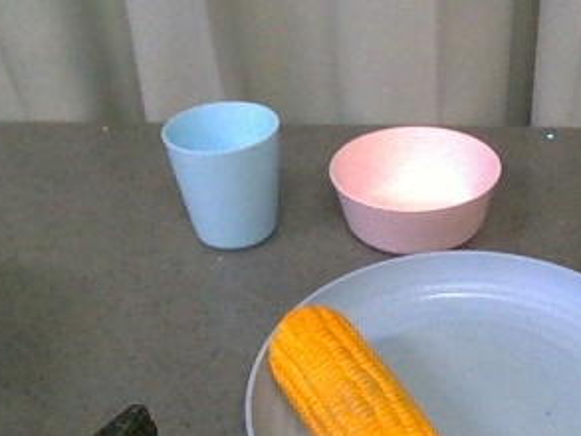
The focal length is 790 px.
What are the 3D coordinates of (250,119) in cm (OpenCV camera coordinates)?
(-2.6, -6.8, 56.7)

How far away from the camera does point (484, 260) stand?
18.68 inches

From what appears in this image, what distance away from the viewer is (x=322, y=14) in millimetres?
683

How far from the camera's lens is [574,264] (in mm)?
510

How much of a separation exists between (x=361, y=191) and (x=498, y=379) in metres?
0.21

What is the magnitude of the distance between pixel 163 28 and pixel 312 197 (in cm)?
20.3

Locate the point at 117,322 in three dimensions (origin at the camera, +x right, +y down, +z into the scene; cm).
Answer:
(-10.5, 6.5, 50.8)

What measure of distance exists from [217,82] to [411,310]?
32.4 centimetres

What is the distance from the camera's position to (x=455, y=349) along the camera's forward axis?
0.44 m

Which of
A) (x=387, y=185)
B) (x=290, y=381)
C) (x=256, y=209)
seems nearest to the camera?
(x=290, y=381)

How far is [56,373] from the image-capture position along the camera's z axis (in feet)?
1.55

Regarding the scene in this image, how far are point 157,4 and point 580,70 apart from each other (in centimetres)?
35.6

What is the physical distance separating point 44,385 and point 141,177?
9.40 inches

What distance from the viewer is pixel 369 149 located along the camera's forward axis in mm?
593

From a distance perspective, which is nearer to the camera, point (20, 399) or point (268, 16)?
point (20, 399)

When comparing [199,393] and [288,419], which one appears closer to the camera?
[288,419]

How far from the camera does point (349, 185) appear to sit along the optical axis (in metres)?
0.57

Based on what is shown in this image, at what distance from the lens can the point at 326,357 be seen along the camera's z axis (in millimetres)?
380

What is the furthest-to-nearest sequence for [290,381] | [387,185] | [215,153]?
1. [387,185]
2. [215,153]
3. [290,381]

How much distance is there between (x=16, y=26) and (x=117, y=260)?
278mm

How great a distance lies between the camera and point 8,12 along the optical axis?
0.72 metres

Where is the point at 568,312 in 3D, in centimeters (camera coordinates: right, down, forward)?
(16.2, 5.5, 44.4)

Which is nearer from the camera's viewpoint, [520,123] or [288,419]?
[288,419]
